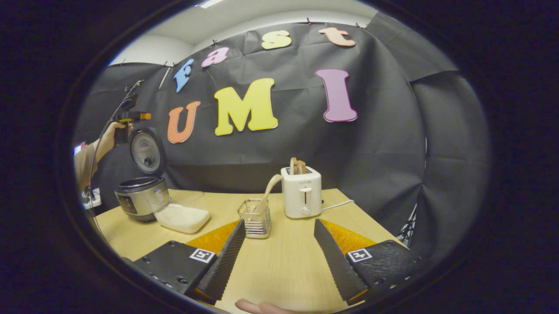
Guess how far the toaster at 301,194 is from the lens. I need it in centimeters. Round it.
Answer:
Depth: 42 centimeters.
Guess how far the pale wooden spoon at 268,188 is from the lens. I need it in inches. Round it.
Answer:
Estimated at 17 inches.
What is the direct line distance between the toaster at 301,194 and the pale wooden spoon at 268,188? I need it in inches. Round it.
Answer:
My estimate is 4 inches.
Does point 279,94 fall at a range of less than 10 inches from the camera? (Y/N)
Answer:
N
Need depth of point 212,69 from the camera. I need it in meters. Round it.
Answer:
Around 0.67 meters.
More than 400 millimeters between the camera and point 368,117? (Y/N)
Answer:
Y
